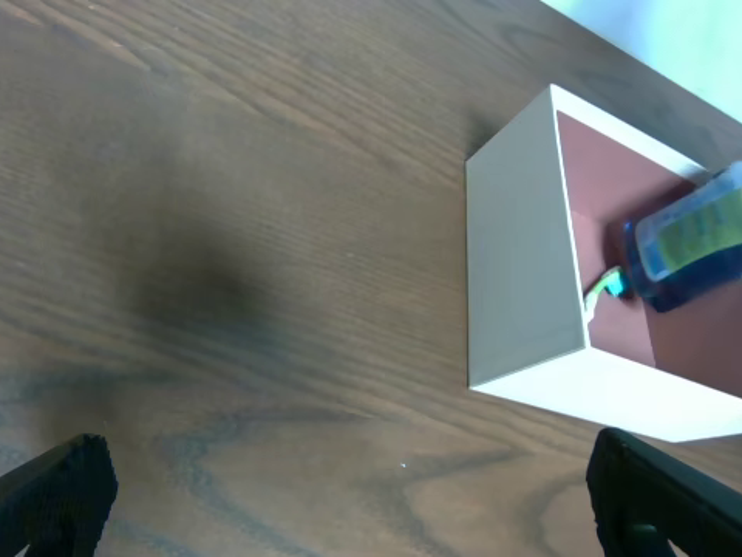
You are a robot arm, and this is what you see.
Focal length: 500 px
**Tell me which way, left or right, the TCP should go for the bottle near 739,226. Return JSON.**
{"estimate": "right"}

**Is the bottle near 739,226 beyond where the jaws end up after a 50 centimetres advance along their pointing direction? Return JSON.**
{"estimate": false}

